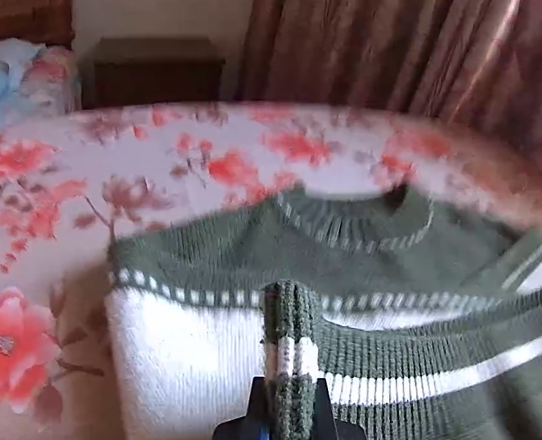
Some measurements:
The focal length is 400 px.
Distance of the spot at column 419, row 189 from the lens?
A. 0.367m B. 0.549m
-> A
Depth estimate for the spot at column 225, row 224, please.
A. 0.274m B. 0.140m C. 0.196m
-> A
distance from camera to the spot at column 310, row 243?
A. 0.281m B. 0.033m C. 0.137m D. 0.067m
-> A
How much more distant than the spot at column 525, row 435 is the spot at column 228, row 18?
A. 0.795m B. 1.354m
-> B
Depth check: which is nearer the camera, the spot at column 99, row 65 or the spot at column 267, row 81?
A. the spot at column 99, row 65 B. the spot at column 267, row 81
-> A
